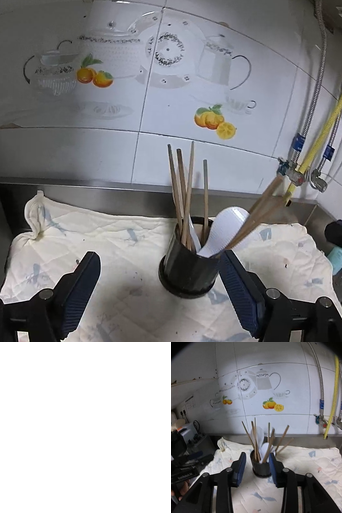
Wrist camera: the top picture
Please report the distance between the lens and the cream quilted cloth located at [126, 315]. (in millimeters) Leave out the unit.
245
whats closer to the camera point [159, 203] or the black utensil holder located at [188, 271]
black utensil holder located at [188, 271]
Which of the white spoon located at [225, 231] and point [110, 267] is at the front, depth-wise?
white spoon located at [225, 231]
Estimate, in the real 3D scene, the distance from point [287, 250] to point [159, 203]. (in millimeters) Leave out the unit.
395
